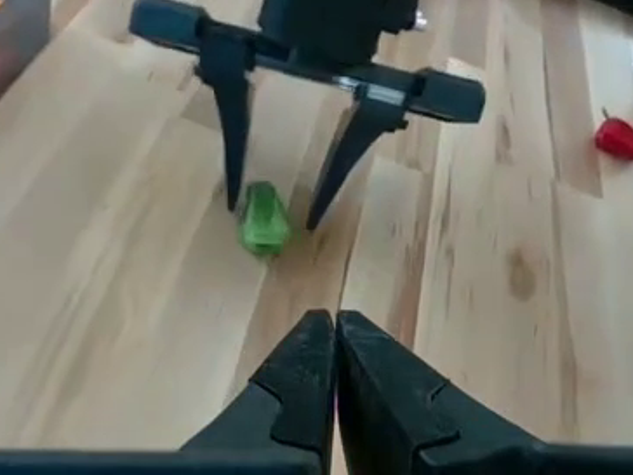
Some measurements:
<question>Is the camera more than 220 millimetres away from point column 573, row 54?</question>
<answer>Yes</answer>
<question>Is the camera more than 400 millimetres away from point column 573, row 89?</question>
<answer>Yes</answer>
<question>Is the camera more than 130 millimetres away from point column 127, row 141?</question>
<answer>Yes</answer>
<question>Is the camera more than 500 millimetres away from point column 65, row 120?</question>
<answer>No</answer>
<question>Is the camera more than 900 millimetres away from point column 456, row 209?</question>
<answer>No</answer>
